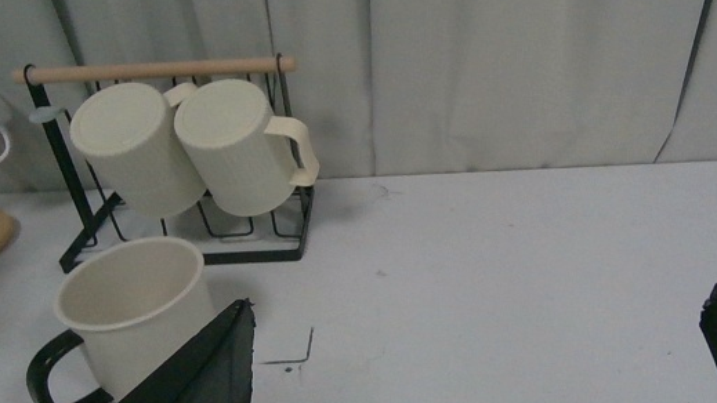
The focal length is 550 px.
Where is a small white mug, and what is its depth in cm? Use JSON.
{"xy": [122, 127], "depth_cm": 42.6}
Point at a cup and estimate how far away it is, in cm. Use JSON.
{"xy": [137, 300], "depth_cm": 42.1}
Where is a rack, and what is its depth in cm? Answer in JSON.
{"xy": [271, 69], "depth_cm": 49.4}
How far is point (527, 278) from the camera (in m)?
0.500
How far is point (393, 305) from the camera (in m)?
0.473
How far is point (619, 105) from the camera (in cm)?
60.8
